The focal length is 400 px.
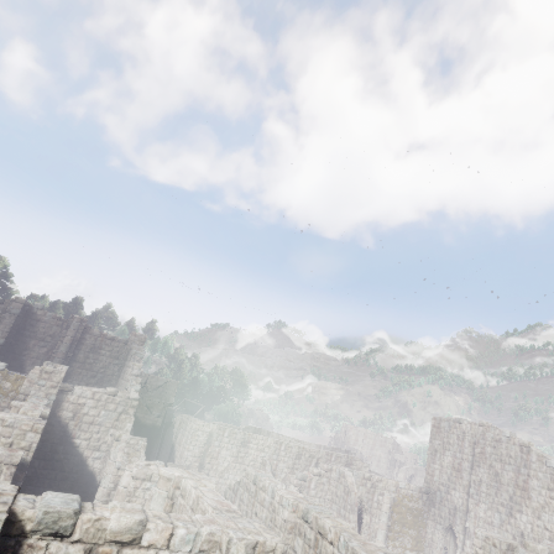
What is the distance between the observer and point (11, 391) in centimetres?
2302

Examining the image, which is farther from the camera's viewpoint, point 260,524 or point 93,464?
point 93,464

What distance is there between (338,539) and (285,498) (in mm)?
3212

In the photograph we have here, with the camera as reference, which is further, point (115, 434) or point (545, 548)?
point (115, 434)

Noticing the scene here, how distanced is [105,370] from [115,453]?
14829 mm

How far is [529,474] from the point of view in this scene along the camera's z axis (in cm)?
2536

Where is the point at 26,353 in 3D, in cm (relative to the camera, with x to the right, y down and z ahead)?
(-1952, 618, 3167)

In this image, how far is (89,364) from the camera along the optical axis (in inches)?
1315

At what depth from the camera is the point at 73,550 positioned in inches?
259

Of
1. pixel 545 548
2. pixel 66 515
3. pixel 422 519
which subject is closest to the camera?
pixel 66 515

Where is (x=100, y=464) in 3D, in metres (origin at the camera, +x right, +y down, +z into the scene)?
(-10.61, 11.51, 23.90)

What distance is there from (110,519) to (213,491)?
14.7ft

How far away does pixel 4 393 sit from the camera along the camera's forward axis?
2285 centimetres

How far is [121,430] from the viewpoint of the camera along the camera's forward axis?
2442 centimetres

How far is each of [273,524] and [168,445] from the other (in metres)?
23.0

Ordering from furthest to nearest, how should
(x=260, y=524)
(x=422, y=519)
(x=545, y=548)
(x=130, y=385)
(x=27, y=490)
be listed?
(x=422, y=519) > (x=130, y=385) > (x=27, y=490) > (x=545, y=548) > (x=260, y=524)

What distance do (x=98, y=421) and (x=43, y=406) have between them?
5.51 m

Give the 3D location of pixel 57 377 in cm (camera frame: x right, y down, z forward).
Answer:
(-1298, 616, 2387)

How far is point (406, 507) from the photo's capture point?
30.5m

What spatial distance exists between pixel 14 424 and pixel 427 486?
31352 mm

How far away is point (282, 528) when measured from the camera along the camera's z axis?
12.9 meters

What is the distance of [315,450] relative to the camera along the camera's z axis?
108 feet

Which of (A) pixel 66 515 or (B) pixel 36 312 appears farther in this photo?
(B) pixel 36 312
